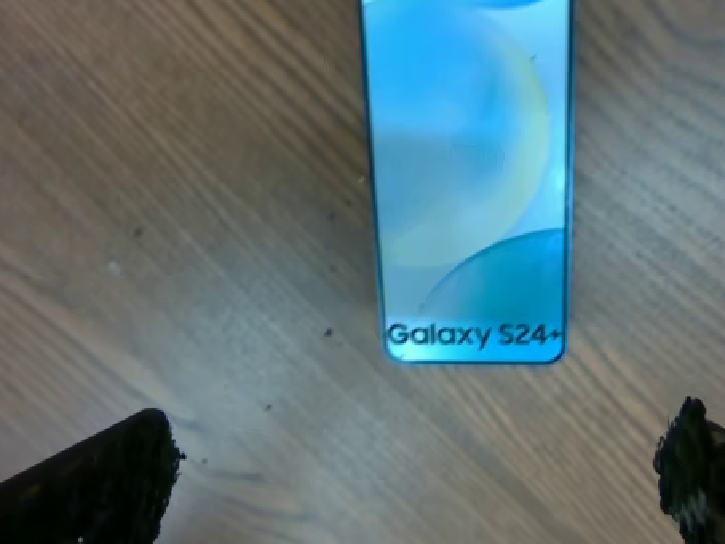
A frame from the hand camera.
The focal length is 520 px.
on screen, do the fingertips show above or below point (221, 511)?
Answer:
above
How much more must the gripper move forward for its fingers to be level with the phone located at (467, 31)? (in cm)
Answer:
12.7 centimeters
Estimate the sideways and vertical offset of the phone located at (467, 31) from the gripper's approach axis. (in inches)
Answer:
0.6 inches right / 2.5 inches up
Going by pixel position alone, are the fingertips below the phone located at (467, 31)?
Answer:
yes
